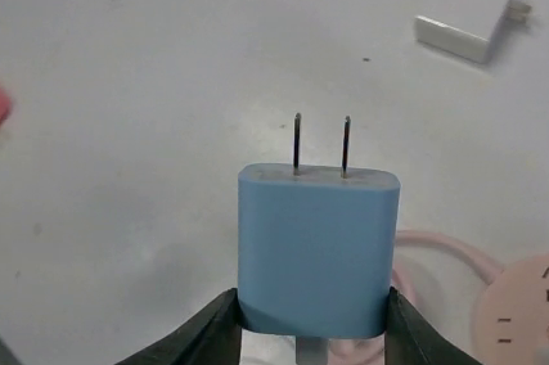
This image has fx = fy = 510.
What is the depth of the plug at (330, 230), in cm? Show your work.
Physical span ≈ 4.2 cm
Edges: (239, 230), (395, 230)
Span in pixels = 395 - 239 = 156 px
Depth = focal length × physical span / span in pixels = 510 × 4.2 / 156 = 13.7 cm
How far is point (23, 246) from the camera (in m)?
0.420
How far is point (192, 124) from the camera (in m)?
0.412
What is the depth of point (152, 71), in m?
0.427
